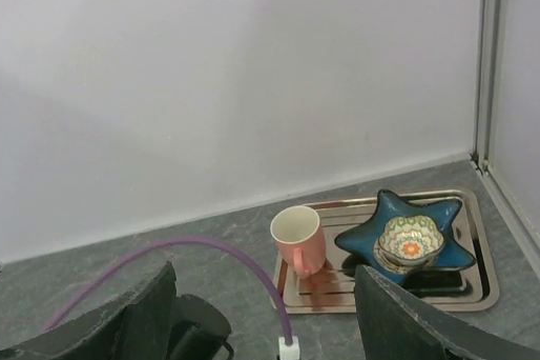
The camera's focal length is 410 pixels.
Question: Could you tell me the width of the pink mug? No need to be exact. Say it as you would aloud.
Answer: three inches

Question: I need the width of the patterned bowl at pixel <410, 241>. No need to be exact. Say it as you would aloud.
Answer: four inches

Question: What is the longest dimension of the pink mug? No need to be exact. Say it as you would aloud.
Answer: four inches

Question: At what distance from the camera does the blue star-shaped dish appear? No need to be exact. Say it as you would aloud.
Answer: twenty-seven inches

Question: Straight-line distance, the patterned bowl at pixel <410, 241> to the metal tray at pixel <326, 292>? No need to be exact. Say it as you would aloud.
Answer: six inches

